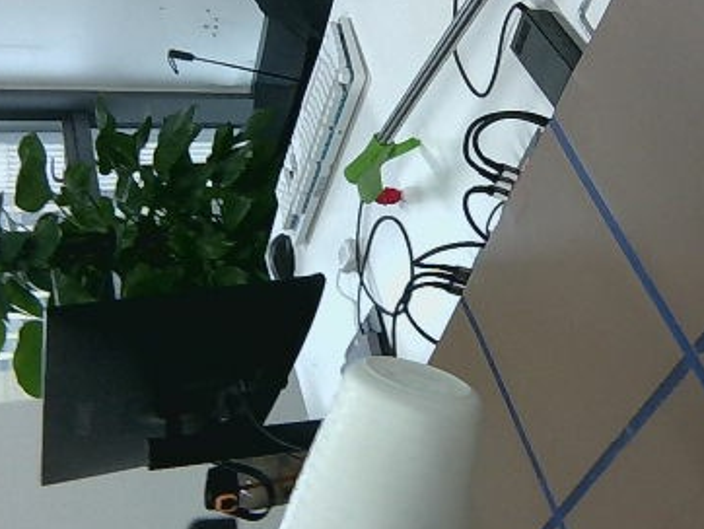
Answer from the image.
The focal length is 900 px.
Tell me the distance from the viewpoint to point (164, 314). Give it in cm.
106.1
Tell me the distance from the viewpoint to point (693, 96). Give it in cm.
57.1
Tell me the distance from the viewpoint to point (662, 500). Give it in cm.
63.9
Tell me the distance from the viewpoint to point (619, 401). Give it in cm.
67.6
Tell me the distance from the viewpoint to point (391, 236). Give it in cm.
126.6
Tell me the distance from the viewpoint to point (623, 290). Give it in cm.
65.9
